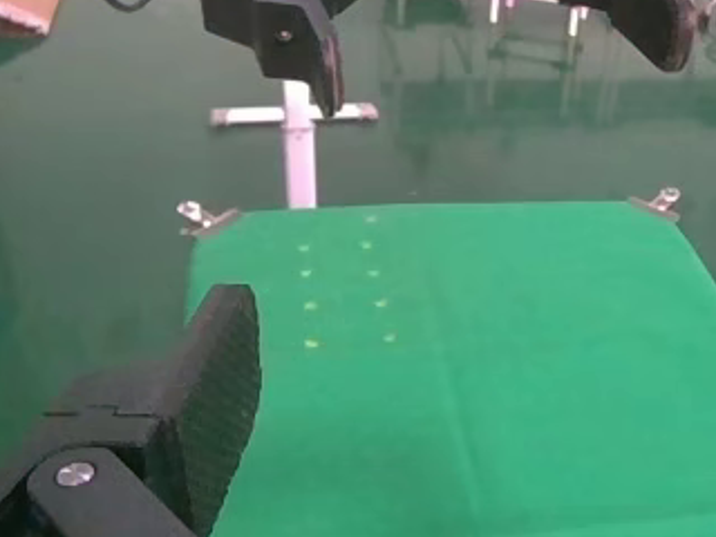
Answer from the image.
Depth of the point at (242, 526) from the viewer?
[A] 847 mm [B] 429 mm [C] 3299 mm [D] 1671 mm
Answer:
A
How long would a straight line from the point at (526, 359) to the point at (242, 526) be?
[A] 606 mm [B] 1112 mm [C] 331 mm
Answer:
C
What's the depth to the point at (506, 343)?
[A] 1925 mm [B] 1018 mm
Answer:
B
